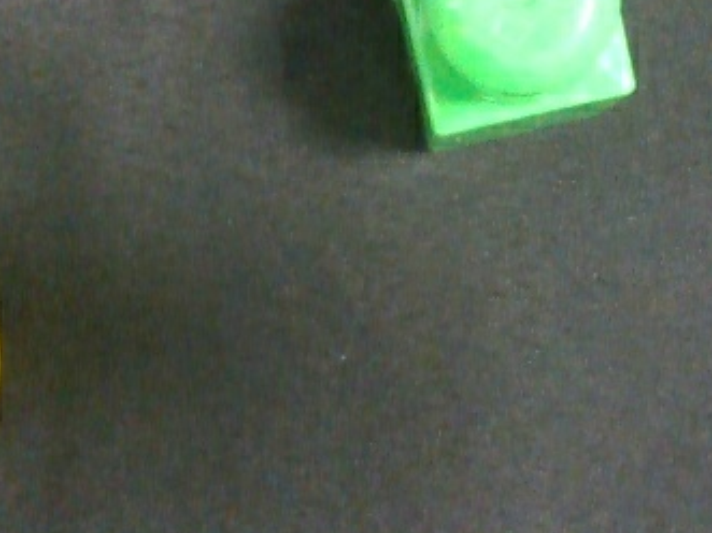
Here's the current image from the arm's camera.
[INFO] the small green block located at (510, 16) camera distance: 17 centimetres.
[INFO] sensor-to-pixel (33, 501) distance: 24 centimetres.
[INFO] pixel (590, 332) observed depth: 23 centimetres.
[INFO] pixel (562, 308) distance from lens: 23 centimetres.
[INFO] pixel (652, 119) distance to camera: 23 centimetres.
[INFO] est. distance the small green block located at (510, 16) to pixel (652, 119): 7 centimetres.
